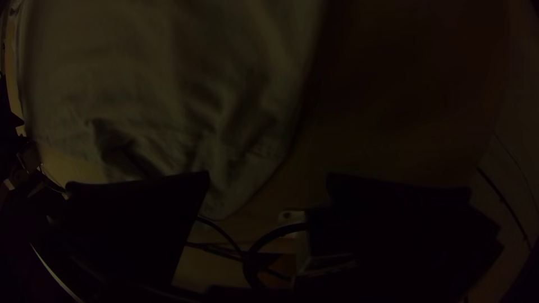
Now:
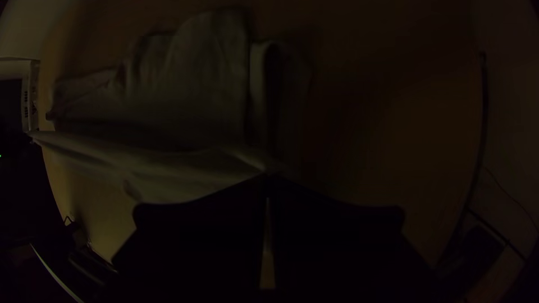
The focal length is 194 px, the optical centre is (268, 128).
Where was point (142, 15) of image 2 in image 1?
out of view
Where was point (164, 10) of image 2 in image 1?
out of view
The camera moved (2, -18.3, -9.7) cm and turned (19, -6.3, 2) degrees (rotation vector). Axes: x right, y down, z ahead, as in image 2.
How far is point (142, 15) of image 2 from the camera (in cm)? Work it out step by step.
In image 1: out of view, so can't triangulate
Estimated depth ≈ 19.3 cm
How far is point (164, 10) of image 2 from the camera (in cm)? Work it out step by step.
In image 1: out of view, so can't triangulate
Estimated depth ≈ 18.8 cm
